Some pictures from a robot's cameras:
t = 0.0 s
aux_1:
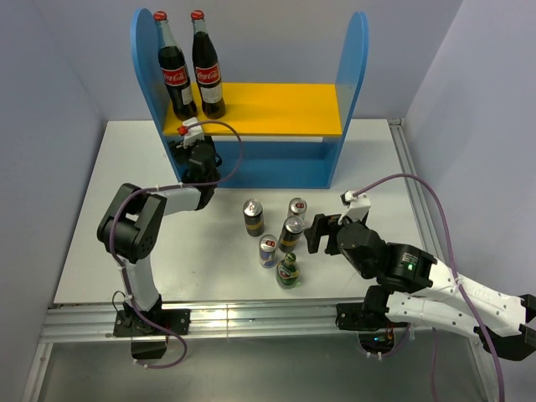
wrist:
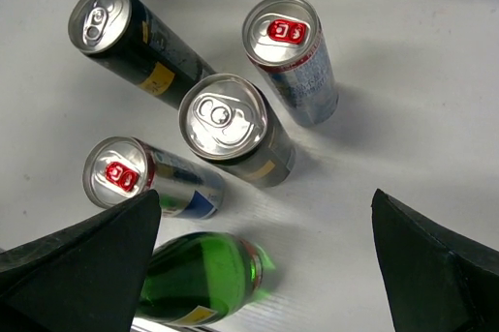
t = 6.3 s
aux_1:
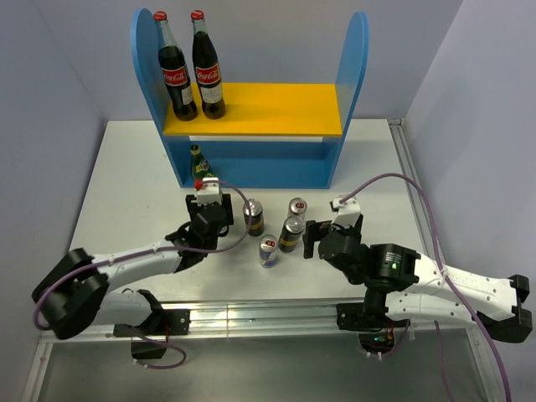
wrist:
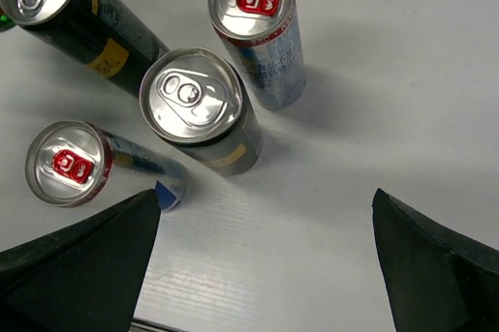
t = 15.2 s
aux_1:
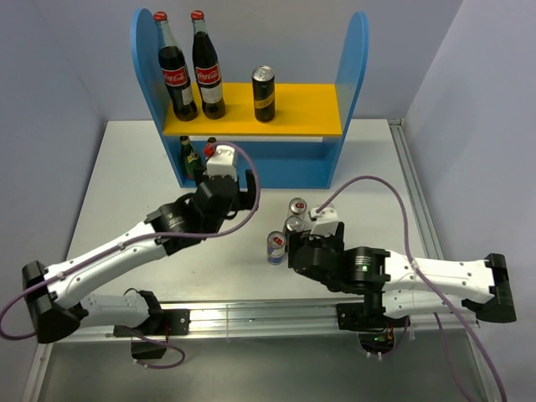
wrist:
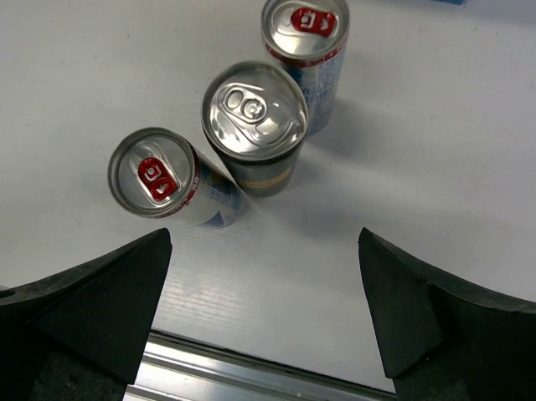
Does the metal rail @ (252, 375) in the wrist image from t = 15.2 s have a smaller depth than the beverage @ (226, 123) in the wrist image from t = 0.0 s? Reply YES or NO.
NO
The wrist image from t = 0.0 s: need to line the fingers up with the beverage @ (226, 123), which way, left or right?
left
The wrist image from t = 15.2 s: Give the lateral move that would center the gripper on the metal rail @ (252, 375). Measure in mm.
left: 14 millimetres
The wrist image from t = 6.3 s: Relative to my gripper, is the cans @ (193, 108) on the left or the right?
left
